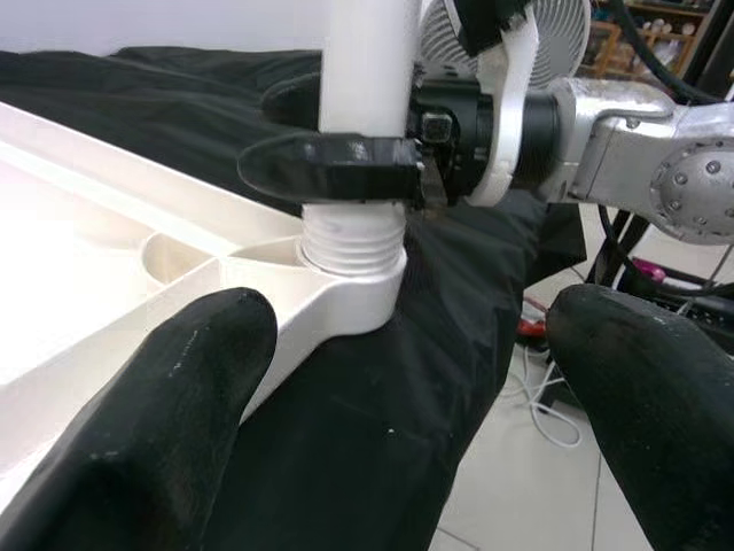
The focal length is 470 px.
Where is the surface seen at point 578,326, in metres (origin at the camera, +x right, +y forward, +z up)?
(0.039, 0.088, -0.010)

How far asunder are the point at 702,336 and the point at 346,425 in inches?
6.48

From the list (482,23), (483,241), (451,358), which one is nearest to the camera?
(482,23)

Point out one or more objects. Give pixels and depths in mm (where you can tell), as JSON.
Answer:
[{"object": "corner socket", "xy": [365, 305], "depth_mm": 229}, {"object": "fan", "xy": [450, 37]}]

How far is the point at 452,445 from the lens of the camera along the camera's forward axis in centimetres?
21.9

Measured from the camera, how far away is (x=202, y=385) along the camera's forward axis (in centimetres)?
6.7

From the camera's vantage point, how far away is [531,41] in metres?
0.18

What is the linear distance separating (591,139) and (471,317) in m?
0.12

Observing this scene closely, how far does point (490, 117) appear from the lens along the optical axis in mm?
199

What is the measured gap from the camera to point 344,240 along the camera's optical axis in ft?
0.69

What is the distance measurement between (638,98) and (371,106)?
0.12 metres

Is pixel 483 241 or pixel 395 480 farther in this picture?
pixel 483 241

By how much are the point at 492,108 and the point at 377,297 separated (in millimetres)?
100

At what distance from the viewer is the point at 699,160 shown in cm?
20.0

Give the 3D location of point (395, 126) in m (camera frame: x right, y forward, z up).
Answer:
(0.010, 0.192, 0.060)

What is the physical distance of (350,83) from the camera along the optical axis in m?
0.18

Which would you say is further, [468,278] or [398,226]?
[468,278]

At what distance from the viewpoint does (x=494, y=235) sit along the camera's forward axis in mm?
377
